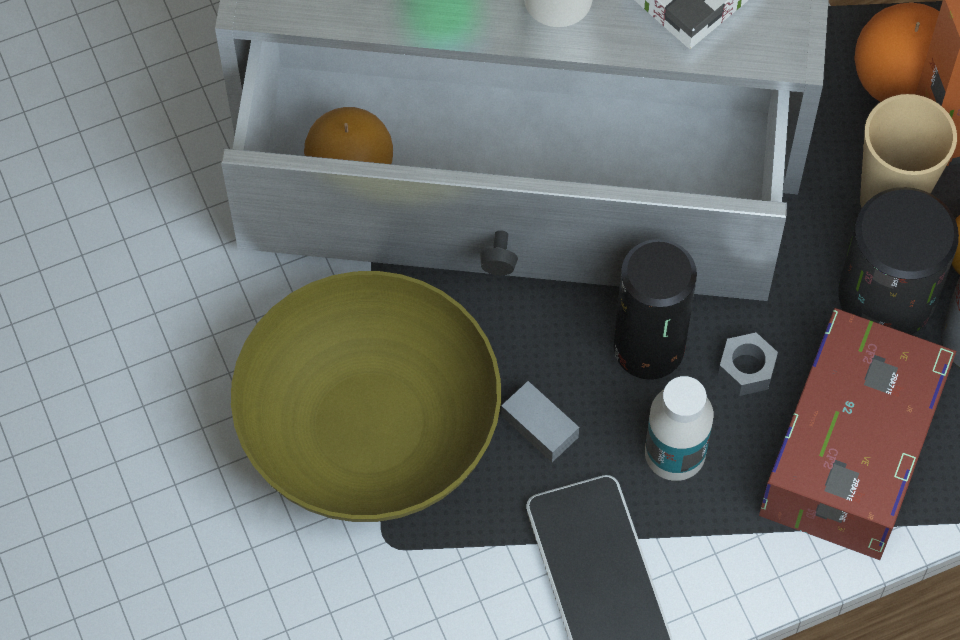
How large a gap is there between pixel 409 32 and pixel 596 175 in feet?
0.682

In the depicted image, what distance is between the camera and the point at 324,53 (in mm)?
2011

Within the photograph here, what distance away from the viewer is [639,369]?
1922 mm

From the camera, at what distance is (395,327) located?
1.937 m

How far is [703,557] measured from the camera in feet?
6.173

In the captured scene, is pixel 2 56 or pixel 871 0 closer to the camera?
pixel 2 56

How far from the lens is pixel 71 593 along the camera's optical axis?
73.69 inches

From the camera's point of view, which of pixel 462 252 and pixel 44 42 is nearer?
pixel 462 252

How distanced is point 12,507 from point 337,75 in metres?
0.421

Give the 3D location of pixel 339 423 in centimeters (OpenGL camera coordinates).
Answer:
(-10.3, -7.6, -192.1)

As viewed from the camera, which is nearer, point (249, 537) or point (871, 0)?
point (249, 537)

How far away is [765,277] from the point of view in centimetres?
191.6

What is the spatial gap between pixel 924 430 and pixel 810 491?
95 mm

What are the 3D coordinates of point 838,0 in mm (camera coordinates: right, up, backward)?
(413, 368, -3008)

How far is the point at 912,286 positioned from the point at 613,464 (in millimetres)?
252

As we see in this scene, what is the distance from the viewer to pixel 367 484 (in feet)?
6.231

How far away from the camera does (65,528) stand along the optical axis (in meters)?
1.893

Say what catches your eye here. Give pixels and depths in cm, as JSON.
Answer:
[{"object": "bottle", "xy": [679, 429], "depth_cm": 183.2}, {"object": "nut", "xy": [751, 348], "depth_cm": 193.7}]
